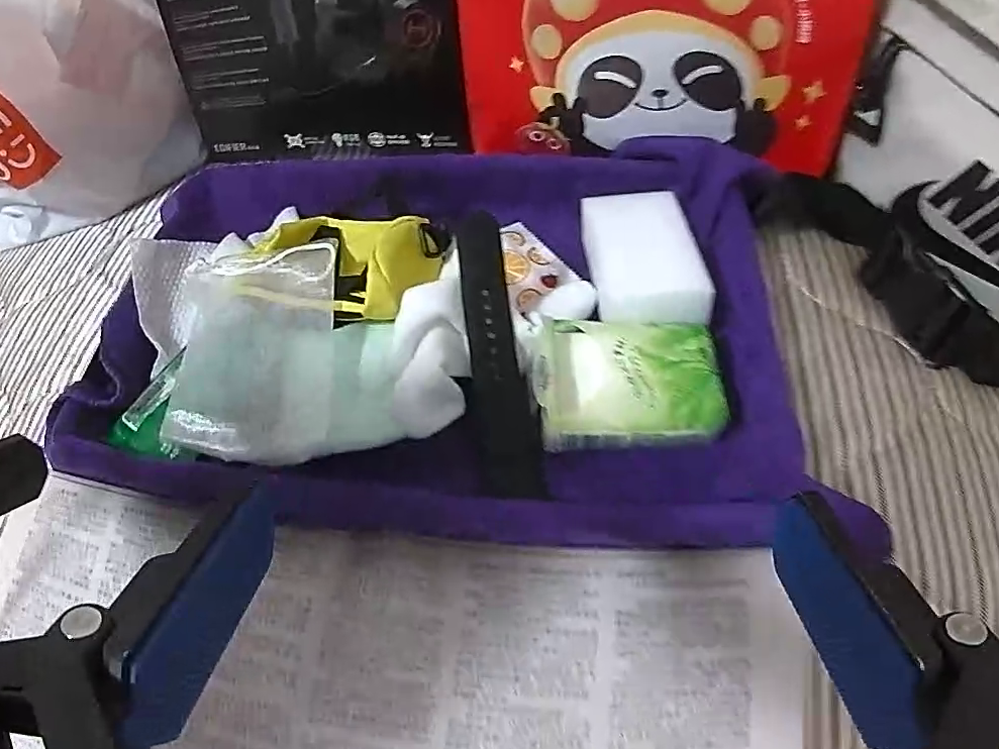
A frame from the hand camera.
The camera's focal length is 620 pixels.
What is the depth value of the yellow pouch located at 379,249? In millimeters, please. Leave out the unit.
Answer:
278
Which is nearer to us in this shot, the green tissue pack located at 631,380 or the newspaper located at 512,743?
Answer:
newspaper
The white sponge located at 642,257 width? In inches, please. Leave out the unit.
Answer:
2
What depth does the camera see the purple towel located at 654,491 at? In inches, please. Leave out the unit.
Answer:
10
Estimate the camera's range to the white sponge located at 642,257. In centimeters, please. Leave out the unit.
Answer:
29
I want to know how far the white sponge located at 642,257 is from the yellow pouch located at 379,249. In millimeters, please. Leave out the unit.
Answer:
122
